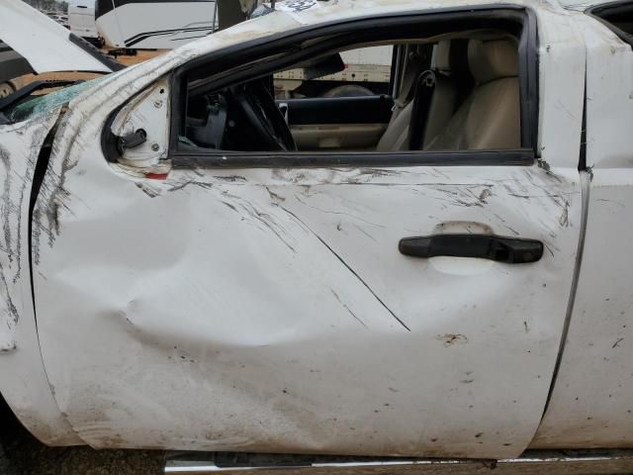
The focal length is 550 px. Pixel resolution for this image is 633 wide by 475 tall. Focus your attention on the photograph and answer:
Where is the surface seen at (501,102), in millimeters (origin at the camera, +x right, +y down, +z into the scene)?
(671, -489, 1978)

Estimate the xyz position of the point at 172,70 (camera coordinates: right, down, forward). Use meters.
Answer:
(-0.41, -0.48, 1.56)

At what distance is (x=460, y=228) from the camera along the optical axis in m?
1.51

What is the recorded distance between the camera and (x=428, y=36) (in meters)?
1.75

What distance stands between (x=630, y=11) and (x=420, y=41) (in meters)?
0.69

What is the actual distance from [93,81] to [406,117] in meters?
1.78

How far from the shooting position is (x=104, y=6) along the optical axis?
1224 cm

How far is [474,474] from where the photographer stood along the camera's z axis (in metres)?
1.80

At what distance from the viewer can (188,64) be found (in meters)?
1.58

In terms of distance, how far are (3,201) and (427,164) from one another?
1.19 meters

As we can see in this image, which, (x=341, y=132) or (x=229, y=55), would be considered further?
(x=341, y=132)

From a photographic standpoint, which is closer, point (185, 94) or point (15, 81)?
point (185, 94)

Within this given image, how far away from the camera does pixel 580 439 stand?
1718mm

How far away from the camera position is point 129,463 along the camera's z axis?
226cm

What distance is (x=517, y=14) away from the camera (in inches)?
63.9

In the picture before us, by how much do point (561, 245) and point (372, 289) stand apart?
20.7 inches

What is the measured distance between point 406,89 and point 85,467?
2627 millimetres

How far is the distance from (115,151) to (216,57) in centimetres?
40

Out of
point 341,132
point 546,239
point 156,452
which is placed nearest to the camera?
point 546,239

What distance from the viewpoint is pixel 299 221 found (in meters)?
1.51

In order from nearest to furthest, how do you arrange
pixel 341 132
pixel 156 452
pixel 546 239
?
pixel 546 239 → pixel 156 452 → pixel 341 132

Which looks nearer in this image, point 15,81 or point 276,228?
point 276,228

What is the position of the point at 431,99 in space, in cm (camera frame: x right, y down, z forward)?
(58, -69, 273)
